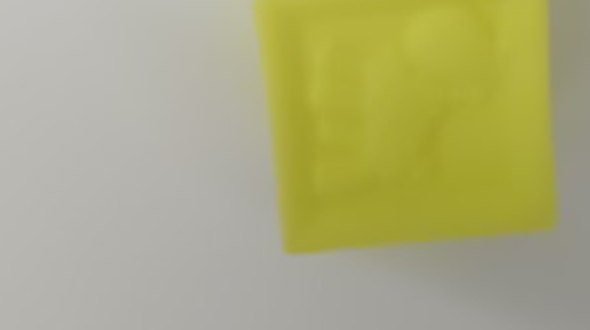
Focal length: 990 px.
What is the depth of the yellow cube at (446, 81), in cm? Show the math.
Physical size ≈ 5.3 cm
Opposite edges: (268, 100), (548, 71)
Size in pixels = √((548 - 268)² + (100 - 71)²) = 281 px
Distance = focal length · physical size / size in pixels = 990 · 5.3 / 281 = 18.7 cm
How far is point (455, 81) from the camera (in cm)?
18.8
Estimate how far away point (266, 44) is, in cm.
18.7
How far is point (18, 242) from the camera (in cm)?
25.1
